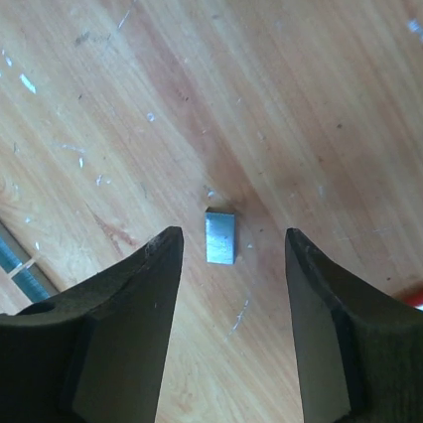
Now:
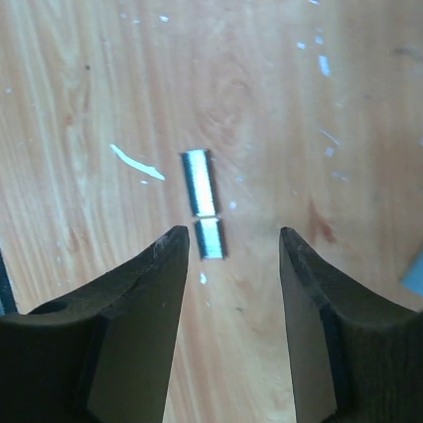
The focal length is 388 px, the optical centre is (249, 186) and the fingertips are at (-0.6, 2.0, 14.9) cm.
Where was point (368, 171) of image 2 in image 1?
[122, 164]
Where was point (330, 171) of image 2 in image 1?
[93, 180]
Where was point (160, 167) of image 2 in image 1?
out of view
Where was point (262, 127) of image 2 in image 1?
[15, 165]
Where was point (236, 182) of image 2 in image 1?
[27, 224]
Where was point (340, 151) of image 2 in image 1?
[89, 157]
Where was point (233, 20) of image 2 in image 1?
out of view
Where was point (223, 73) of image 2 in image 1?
out of view
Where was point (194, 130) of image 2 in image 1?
out of view
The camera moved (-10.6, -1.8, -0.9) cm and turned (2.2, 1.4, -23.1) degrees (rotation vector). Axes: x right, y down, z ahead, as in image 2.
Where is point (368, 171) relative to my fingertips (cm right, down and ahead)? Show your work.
Match in image 1: (122, 164)
Lens distortion: small
Without the rotation = (122, 164) rotated by (-2.2, -1.4, 23.1) degrees = (128, 128)
Parallax in x = 128 - 368 = -240 px
Pixels from centre = 128 - 249 = -121 px
Depth = (focal length * move right - pixels from centre * move ahead) / parallax = (388 * (-10.6) - (-121) * (-0.9)) / (-240) = (-4112.8 - 108.9) / (-240) = -4221.7 / (-240) = 17.6 cm
Right of the camera = (x - centre x) * depth / focal length = (368 - 249) * 17.6 / 388 = 5.4 cm
Down from the camera = (y - centre y) * depth / focal length = (171 - 186) * 17.6 / 388 = -0.7 cm
From the fingertips = (right, down, depth) - fingertips = (5.4, -0.7, 17.6) - (-0.6, 2.0, 14.9) = (6.0, -2.7, 2.7) cm
Between the fingers? no
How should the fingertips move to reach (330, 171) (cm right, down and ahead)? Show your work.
Match in image 1: (93, 180)
Lens distortion: small
Without the rotation = (93, 180) rotated by (-2.2, -1.4, 23.1) degrees = (95, 131)
Parallax in x = 95 - 330 = -235 px
Pixels from centre = 95 - 249 = -154 px
Depth = (focal length * move right - pixels from centre * move ahead) / parallax = (388 * (-10.6) - (-154) * (-0.9)) / (-235) = (-4112.8 - 138.6) / (-235) = -4251.4 / (-235) = 18.1 cm
Right of the camera = (x - centre x) * depth / focal length = (330 - 249) * 18.1 / 388 = 3.8 cm
Down from the camera = (y - centre y) * depth / focal length = (171 - 186) * 18.1 / 388 = -0.7 cm
From the fingertips = (right, down, depth) - fingertips = (3.8, -0.7, 18.1) - (-0.6, 2.0, 14.9) = (4.4, -2.7, 3.2) cm
Between the fingers? no
